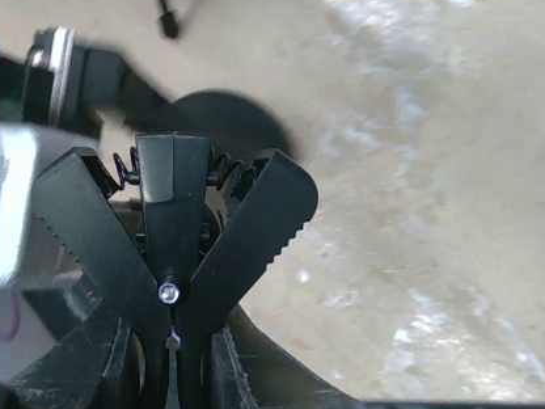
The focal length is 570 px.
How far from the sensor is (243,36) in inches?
17.20

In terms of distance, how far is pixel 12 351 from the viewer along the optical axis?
0.551 meters

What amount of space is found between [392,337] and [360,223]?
0.251 feet

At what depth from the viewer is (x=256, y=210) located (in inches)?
4.11

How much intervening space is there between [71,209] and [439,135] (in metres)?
0.308

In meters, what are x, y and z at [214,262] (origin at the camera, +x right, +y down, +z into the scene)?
(-0.011, 0.011, 0.105)

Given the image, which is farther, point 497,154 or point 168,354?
point 497,154

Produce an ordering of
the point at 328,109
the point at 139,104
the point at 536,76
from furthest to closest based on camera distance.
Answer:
the point at 328,109, the point at 536,76, the point at 139,104

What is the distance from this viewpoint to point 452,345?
0.368m

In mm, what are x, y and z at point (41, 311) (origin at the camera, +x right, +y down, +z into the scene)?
(-228, 106, 532)

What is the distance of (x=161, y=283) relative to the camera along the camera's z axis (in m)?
0.105

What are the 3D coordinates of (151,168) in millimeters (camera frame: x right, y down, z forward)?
(-23, -7, 105)

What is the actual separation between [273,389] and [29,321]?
52.7 centimetres

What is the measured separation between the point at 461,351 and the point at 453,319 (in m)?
0.020

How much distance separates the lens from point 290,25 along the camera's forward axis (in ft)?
1.375

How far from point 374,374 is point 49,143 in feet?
1.005

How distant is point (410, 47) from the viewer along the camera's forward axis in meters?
0.380

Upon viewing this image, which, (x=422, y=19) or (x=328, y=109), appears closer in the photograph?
(x=422, y=19)

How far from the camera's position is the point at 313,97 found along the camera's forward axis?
410 millimetres

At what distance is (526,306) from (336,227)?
12.1 centimetres

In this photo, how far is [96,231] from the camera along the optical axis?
101 millimetres

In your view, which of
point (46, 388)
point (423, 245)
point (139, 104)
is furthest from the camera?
point (423, 245)

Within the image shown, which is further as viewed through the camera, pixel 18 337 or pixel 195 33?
pixel 18 337
